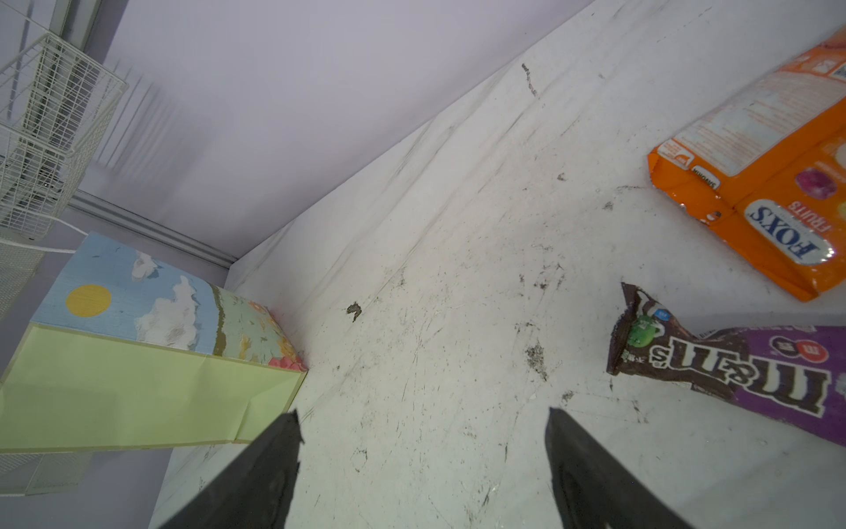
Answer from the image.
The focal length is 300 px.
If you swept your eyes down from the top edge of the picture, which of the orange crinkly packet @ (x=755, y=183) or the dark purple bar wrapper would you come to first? the orange crinkly packet
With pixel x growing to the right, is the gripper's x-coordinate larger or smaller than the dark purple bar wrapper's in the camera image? smaller
